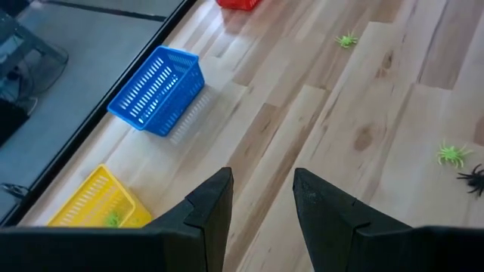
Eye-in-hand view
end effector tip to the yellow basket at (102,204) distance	37 cm
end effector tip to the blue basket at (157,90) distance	42 cm
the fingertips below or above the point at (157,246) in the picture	above
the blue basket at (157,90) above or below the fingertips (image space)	above
